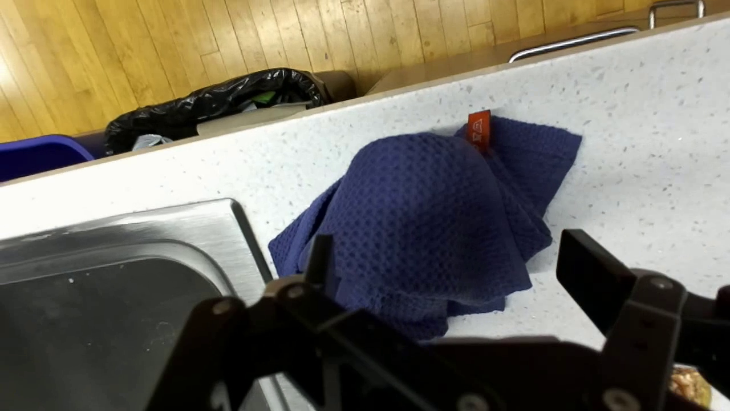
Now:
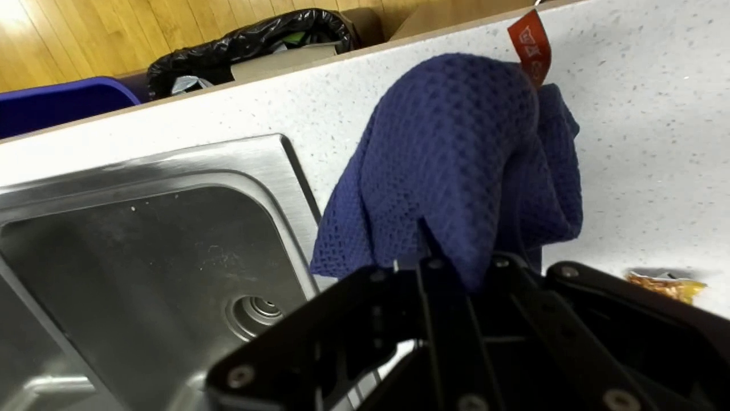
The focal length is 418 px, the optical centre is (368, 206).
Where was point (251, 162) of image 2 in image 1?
[197, 231]
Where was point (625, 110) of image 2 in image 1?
[616, 173]
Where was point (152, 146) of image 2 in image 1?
[81, 213]
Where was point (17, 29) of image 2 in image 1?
out of view
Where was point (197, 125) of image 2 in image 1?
[134, 189]
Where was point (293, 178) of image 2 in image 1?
[246, 249]
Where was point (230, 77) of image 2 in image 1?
[195, 136]
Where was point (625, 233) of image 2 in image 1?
hidden
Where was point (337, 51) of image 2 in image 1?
[307, 110]
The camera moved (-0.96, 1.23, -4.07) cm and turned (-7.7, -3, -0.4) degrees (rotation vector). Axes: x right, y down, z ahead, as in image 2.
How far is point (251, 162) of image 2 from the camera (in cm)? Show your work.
In image 1: (197, 231)
Lens distortion: small
With the camera's turn undone = (197, 231) rotated by (7.7, 3, 0.4) degrees = (222, 174)
Shift in x = 222 - 251 = -29 px
Pixels from centre = 222 - 368 = -146 px
Depth = (focal length · move right - pixels from centre · move ahead) / shift = (418 · (-0.96) - (-146) · (-4.07)) / (-29) = (-401.28 - 594.22) / (-29) = -995.5 / (-29) = 34.3 cm
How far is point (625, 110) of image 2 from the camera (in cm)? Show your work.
In image 1: (616, 173)
Lens distortion: small
With the camera's turn undone = (616, 173) rotated by (7.7, 3, 0.4) degrees = (652, 115)
Shift in x = 652 - 625 = 27 px
Pixels from centre = 652 - 368 = 284 px
Depth = (focal length · move right - pixels from centre · move ahead) / shift = (418 · (-0.96) - 284 · (-4.07)) / 27 = (-401.28 - (-1155.88)) / 27 = 754.6 / 27 = 27.9 cm
